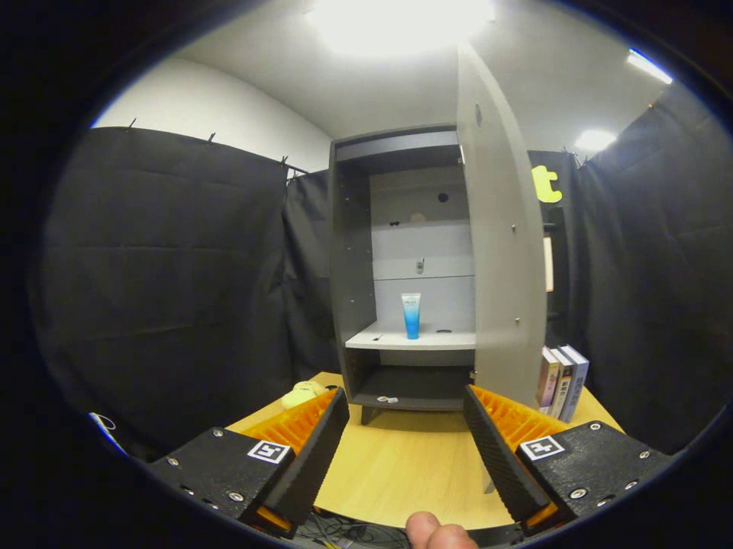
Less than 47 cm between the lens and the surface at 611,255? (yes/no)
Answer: No.
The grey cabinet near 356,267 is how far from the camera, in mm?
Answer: 737
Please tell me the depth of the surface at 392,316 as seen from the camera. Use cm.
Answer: 84.6
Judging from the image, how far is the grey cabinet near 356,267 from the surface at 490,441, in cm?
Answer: 67.4
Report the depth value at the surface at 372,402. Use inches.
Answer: 23.7
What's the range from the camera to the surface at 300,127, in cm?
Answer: 197.6
